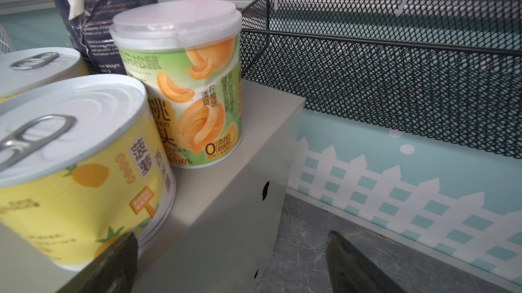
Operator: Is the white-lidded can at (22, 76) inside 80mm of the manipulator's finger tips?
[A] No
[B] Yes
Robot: [A] No
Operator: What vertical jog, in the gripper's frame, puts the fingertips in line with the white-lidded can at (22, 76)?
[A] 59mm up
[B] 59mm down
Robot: [A] 59mm up
